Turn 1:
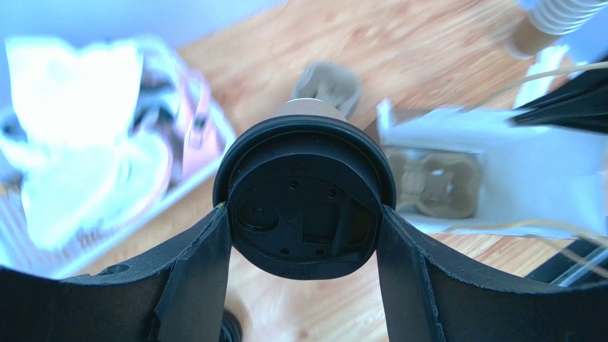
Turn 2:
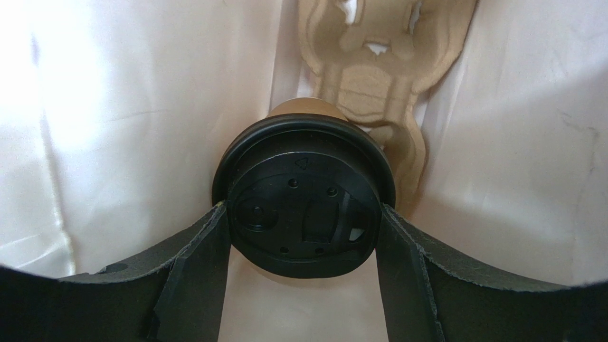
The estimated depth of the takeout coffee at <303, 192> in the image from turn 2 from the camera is 12.9 centimeters.
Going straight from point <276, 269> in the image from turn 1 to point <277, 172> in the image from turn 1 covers 5.0 centimeters.
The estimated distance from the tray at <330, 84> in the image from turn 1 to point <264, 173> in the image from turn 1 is 45.1 centimeters.
